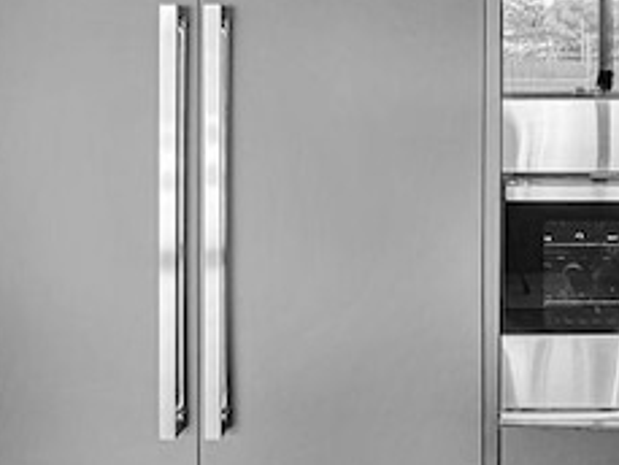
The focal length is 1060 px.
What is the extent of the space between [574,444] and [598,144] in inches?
27.9

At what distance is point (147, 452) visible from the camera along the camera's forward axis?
256 cm

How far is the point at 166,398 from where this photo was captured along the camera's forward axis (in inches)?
96.5

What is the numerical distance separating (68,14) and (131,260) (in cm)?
57

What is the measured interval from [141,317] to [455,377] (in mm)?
725

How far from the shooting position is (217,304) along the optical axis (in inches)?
96.8

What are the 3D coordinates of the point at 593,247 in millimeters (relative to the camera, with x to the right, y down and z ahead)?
(662, 37, 2431)

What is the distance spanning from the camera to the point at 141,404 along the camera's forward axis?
2.54 metres

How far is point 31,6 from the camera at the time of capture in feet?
8.08

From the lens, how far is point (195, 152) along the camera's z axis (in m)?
2.45

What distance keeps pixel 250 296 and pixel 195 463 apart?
0.40 meters

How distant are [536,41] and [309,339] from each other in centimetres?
86

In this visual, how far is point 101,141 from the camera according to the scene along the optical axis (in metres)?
2.48

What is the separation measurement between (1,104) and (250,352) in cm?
80

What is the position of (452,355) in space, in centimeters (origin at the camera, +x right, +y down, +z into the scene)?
(33, 28, 246)

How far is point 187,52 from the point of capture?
7.93 ft

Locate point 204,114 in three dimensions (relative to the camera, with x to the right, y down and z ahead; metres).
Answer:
(-0.23, -0.27, 2.41)

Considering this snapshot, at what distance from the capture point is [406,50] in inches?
93.4
